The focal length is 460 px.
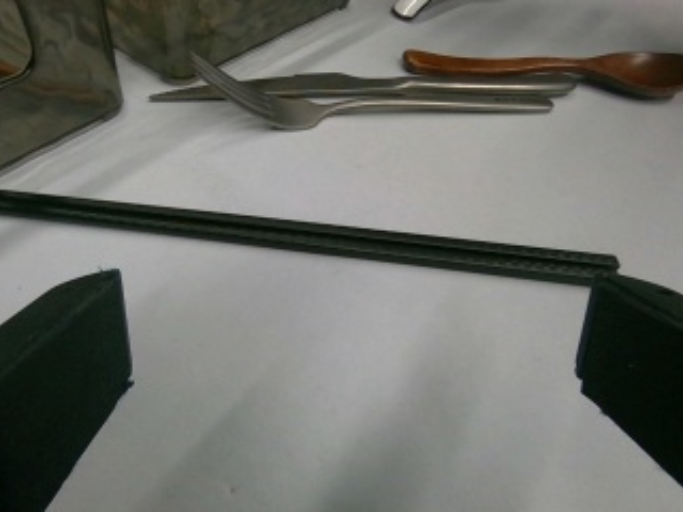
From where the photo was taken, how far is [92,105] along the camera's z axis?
18.1 cm

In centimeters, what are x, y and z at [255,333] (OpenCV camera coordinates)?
(-2.7, 2.4, 14.4)

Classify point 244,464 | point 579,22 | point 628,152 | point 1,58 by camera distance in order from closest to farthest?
point 244,464 < point 1,58 < point 628,152 < point 579,22

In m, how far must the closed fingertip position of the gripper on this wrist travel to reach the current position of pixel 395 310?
0.049

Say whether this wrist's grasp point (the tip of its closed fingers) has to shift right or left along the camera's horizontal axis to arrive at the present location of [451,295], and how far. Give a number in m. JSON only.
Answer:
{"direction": "right", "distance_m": 0.037}

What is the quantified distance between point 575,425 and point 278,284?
0.102 metres

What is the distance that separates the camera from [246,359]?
0.453 feet

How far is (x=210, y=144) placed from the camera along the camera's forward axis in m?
0.194

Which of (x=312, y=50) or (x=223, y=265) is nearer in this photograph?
(x=223, y=265)

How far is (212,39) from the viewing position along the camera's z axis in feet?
0.700

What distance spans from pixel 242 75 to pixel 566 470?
21.1cm

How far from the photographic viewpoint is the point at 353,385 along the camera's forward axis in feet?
0.458

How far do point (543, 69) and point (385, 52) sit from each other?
9.0 centimetres

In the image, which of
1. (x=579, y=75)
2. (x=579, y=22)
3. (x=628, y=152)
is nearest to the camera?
(x=628, y=152)

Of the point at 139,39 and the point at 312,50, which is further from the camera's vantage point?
the point at 312,50

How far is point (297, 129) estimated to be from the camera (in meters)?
0.209

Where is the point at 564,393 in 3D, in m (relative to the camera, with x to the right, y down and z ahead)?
(0.071, 0.044, 0.151)

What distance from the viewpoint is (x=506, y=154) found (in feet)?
0.741

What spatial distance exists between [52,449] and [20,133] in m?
0.145

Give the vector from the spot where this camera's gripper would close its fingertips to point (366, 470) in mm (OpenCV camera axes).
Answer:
(4, 50, 11)

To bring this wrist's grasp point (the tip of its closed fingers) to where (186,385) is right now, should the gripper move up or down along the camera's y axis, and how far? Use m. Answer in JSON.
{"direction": "down", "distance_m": 0.029}

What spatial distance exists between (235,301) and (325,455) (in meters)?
0.055

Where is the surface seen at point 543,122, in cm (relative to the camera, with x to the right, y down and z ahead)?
(10.5, -7.0, 24.9)

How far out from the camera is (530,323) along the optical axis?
167mm

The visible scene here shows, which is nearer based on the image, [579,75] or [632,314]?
[632,314]

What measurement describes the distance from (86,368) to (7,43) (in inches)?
8.63

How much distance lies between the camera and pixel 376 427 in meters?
0.133
